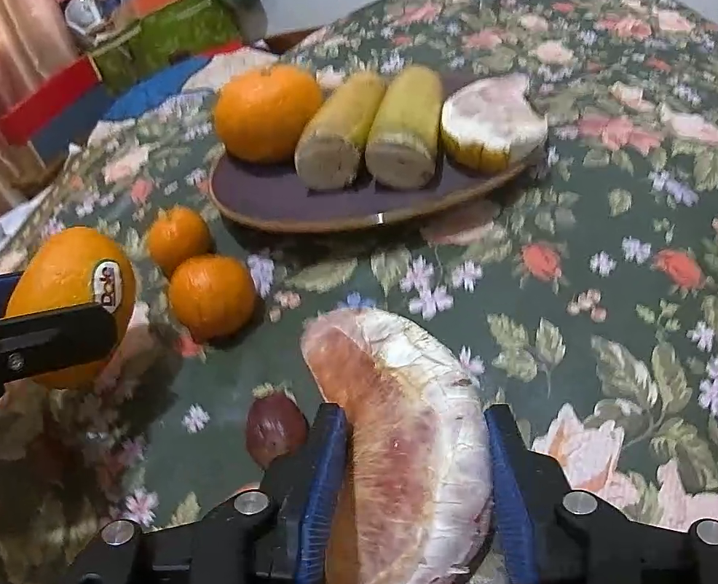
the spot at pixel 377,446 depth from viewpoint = 10.7 cm.
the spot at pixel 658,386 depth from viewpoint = 12.3 cm.
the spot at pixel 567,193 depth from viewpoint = 19.0 cm.
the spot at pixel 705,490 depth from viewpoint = 9.8 cm.
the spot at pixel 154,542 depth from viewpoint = 7.0 cm.
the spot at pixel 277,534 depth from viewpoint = 7.2 cm.
